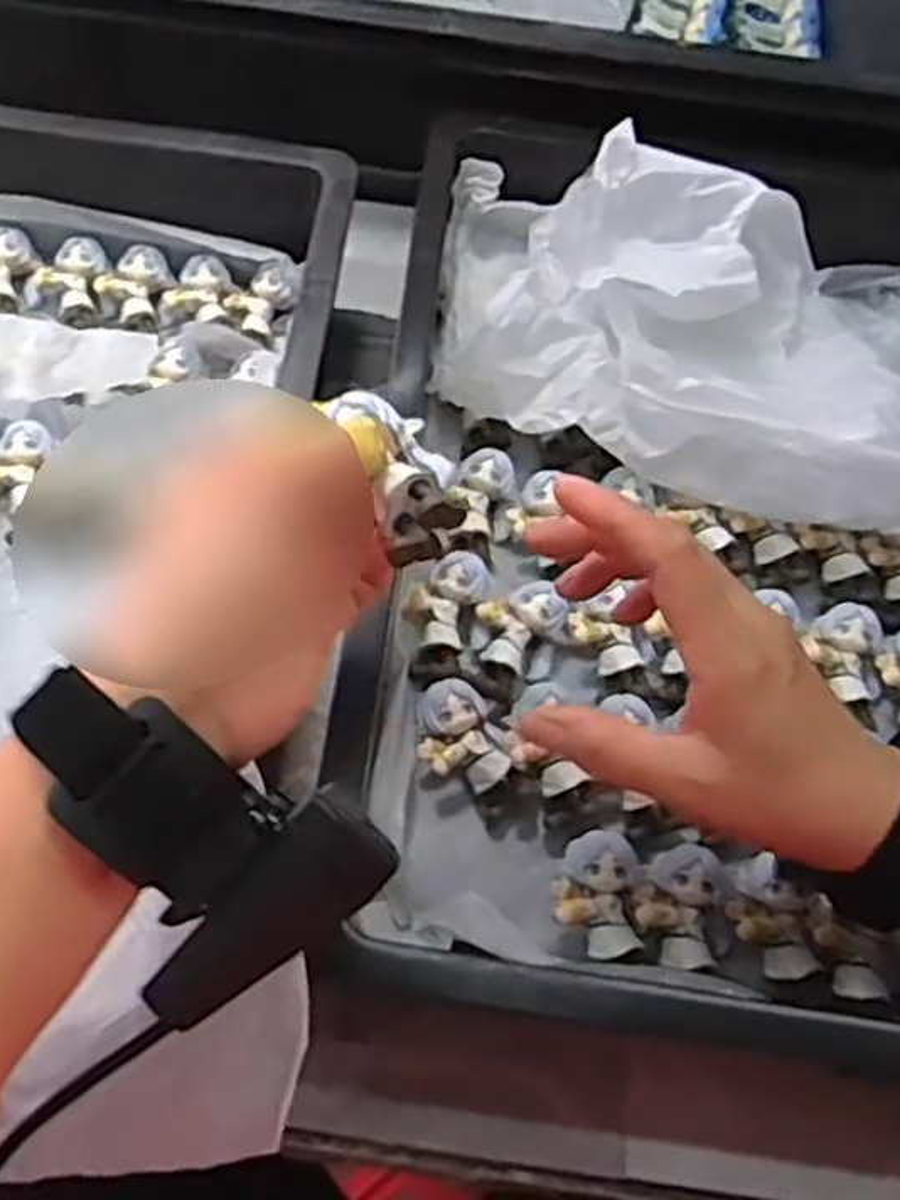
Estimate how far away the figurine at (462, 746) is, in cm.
45.8
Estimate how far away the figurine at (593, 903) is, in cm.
43.0
